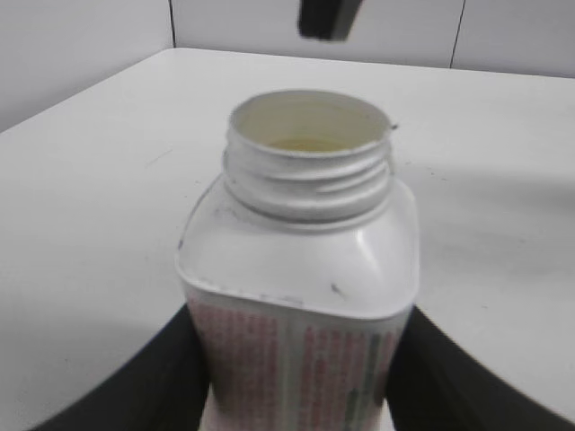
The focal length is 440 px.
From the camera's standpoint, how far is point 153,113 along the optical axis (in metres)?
0.432

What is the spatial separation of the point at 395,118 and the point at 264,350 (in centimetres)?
36.8

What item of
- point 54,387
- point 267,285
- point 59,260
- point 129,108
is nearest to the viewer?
point 267,285

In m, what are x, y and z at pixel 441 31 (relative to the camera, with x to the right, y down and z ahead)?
(0.195, -0.214, 0.565)

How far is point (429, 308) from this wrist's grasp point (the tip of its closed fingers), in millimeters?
115

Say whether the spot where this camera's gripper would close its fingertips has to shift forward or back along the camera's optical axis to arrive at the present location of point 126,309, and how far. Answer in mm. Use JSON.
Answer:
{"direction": "forward", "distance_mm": 92}

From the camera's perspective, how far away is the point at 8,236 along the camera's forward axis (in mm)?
261

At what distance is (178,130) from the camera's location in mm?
398

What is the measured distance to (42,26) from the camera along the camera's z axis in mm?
434

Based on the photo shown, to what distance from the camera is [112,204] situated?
0.958ft

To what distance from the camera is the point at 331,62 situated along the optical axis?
0.596 meters

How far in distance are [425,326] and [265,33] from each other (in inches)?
23.06

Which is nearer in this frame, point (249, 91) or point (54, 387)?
point (54, 387)

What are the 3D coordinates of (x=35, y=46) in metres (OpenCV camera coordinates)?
(-0.243, -0.149, 0.430)

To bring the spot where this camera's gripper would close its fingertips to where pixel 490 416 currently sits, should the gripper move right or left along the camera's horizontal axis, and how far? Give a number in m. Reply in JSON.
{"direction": "right", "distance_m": 0.029}

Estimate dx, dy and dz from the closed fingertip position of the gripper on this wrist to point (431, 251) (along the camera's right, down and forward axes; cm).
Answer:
(7.9, -0.7, 13.1)

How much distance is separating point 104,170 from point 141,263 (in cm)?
12.3

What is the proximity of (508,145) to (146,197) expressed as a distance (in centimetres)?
29.3

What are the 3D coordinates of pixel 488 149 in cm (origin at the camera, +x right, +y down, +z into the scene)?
(16.6, -4.3, 36.8)

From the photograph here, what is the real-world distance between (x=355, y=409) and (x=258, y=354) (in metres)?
0.028

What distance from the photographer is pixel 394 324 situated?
0.093 metres

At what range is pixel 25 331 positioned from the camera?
20.0 cm

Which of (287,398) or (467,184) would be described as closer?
(287,398)

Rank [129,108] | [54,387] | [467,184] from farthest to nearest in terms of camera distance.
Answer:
[129,108], [467,184], [54,387]

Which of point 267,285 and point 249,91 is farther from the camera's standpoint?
point 249,91

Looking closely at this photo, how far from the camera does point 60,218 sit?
0.910 feet

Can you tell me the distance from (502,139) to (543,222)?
12.8 centimetres
